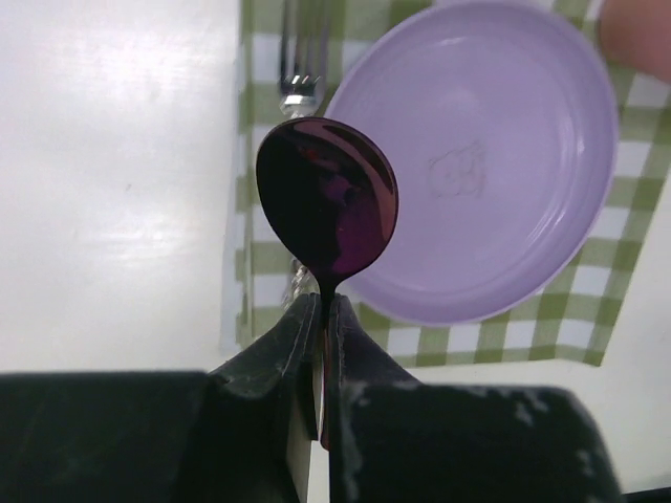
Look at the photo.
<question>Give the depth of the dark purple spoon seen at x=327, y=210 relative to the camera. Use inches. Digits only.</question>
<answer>4.9</answer>
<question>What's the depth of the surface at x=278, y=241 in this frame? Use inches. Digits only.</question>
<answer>10.6</answer>
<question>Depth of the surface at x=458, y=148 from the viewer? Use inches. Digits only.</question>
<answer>10.3</answer>
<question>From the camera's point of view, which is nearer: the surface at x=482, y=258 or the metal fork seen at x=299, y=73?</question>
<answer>metal fork seen at x=299, y=73</answer>
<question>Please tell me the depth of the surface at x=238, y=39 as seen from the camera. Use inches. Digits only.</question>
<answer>8.7</answer>
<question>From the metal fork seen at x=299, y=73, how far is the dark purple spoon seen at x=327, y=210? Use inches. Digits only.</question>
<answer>5.5</answer>
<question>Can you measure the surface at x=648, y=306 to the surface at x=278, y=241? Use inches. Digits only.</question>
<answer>12.8</answer>
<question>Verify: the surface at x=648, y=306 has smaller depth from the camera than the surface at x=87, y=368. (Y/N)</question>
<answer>N</answer>
